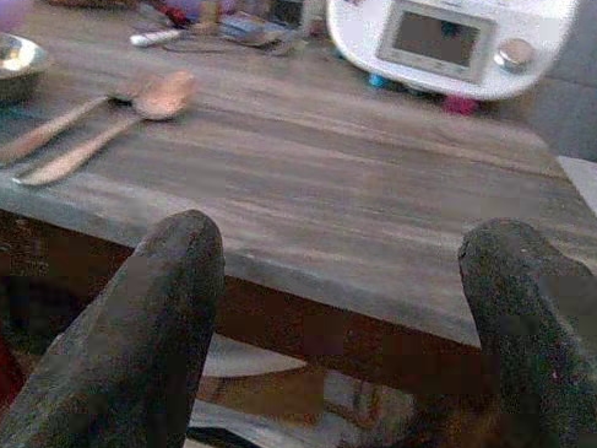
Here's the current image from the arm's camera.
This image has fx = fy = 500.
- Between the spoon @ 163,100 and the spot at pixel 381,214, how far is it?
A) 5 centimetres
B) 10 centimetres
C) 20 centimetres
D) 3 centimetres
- C
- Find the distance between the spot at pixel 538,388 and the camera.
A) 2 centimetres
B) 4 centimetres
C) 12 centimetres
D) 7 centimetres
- D
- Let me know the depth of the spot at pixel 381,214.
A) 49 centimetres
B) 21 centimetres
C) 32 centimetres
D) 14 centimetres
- C
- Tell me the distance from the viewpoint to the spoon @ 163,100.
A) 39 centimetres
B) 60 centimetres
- A
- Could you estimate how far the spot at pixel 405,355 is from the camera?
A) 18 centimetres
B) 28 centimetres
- B
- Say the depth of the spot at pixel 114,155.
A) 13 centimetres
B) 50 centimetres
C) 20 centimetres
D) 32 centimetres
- D
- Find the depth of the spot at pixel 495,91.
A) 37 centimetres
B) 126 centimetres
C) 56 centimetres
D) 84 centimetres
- C
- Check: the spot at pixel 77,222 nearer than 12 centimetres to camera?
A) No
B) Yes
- A
